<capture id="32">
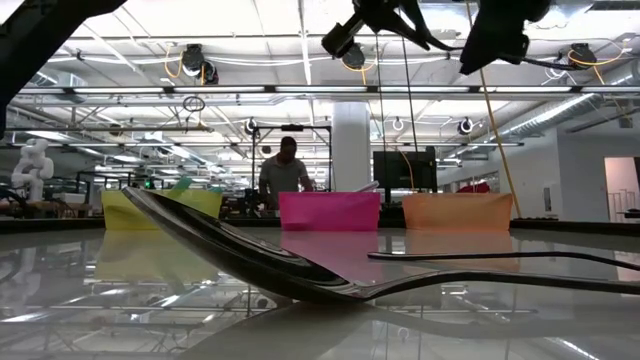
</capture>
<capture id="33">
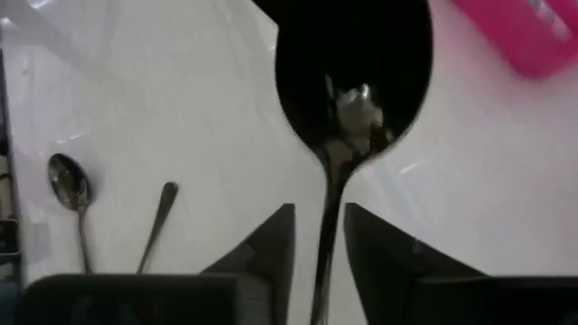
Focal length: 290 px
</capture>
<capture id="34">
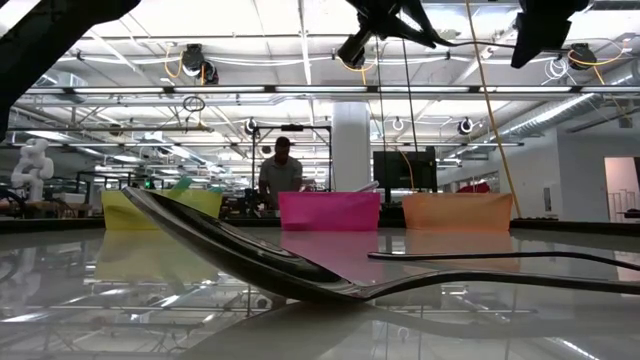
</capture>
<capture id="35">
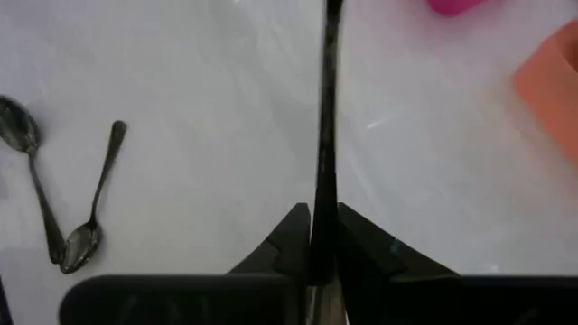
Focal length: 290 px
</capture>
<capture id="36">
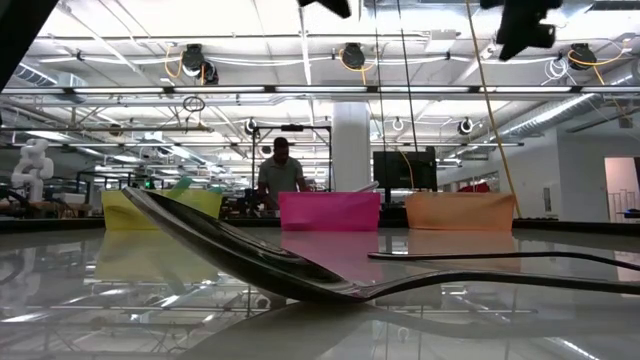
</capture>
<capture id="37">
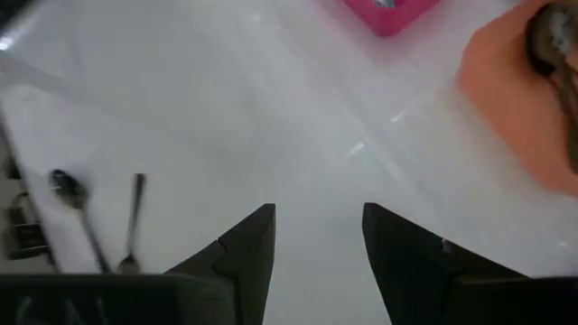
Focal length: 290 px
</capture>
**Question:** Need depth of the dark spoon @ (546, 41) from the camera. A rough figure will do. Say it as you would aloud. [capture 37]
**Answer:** twelve inches

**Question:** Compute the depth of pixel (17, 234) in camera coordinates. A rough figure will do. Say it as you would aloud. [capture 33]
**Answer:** thirteen inches

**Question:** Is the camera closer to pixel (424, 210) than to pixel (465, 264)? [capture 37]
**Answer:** nope

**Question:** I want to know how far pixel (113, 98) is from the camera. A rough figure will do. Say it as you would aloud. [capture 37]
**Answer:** nineteen inches

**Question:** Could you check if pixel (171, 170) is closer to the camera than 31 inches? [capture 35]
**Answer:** yep

